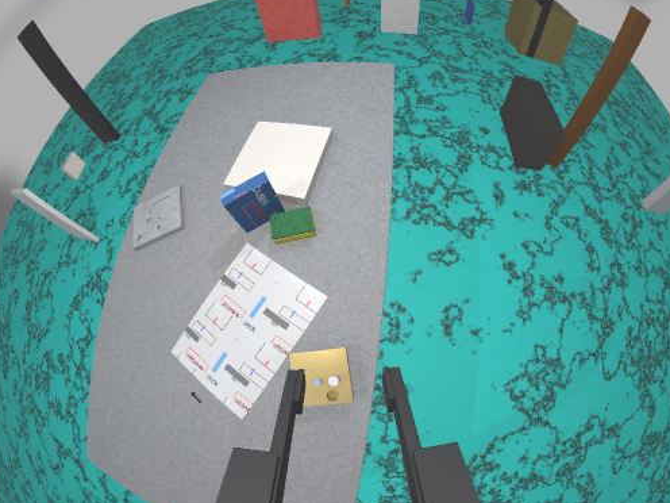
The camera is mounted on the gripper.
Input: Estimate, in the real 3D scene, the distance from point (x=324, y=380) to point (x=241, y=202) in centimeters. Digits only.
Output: 34.8
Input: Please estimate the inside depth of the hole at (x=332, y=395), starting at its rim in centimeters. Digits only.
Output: 1.5
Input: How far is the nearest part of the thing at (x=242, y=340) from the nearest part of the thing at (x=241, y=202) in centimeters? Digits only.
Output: 2.2
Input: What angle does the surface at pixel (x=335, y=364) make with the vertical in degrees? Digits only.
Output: 90
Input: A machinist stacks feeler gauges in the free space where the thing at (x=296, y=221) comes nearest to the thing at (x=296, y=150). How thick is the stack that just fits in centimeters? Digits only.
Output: 1.9
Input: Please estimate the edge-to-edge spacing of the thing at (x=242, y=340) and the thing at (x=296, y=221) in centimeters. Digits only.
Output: 3.1
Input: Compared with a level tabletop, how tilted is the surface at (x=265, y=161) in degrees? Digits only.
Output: 0
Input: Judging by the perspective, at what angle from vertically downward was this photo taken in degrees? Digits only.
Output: 21
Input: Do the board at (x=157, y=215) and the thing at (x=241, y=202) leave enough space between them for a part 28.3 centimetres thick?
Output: nope
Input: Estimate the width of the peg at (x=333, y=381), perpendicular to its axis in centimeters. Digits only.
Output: 1.6
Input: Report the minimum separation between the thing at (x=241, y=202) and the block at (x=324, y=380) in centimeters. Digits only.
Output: 27.1
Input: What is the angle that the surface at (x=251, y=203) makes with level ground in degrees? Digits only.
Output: 90
